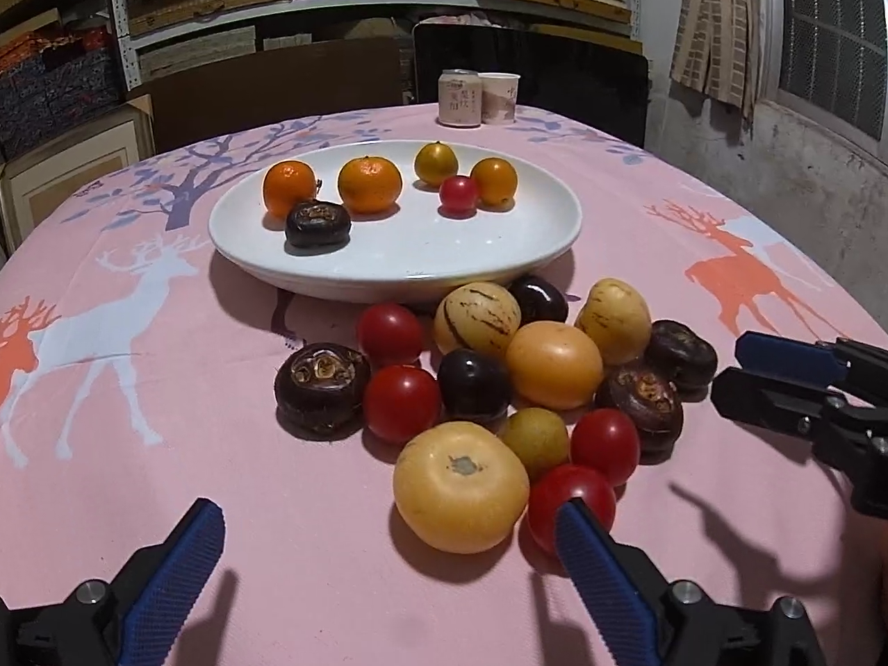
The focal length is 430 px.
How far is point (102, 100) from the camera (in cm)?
97.0
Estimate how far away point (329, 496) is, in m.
0.154
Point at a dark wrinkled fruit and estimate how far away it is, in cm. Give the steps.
Location: (323, 379)
Edge pixels: (309, 432), (330, 343)
Apparent size = √((330 - 309)² + (432 - 343)²) = 91 px
Real size ≈ 3.9 cm
Distance = focal length · real size / apparent size = 430 · 3.9 / 91 = 18.4 cm
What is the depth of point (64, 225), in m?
0.385
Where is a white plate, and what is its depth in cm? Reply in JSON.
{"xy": [415, 254], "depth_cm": 26.0}
